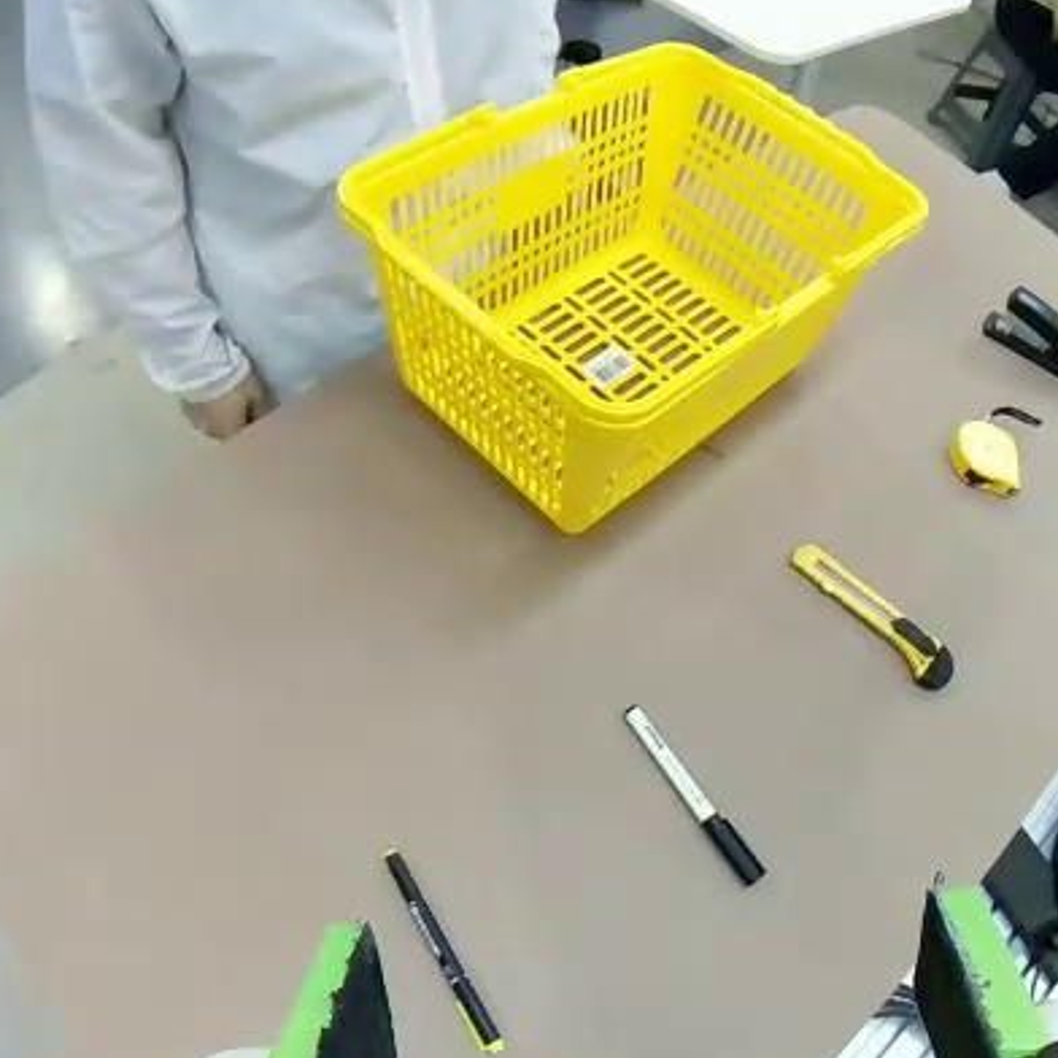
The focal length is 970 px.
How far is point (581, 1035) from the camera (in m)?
0.550
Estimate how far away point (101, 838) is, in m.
0.545
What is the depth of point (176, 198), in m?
0.698
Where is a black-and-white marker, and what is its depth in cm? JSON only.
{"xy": [697, 797], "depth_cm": 61.4}
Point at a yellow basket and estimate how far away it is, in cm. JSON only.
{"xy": [624, 265], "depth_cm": 80.7}
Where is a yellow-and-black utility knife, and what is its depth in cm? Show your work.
Location: (873, 614)
Edge pixels: (804, 546), (948, 681)
Span in pixels = sqrt((948 - 804)^2 + (681 - 546)^2) = 197 px
Physical span: about 14.6 cm
Depth = focal length * physical span / span in pixels = 970 * 14.6 / 197 = 71.9 cm
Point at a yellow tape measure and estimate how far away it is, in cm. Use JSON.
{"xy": [989, 454], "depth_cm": 76.4}
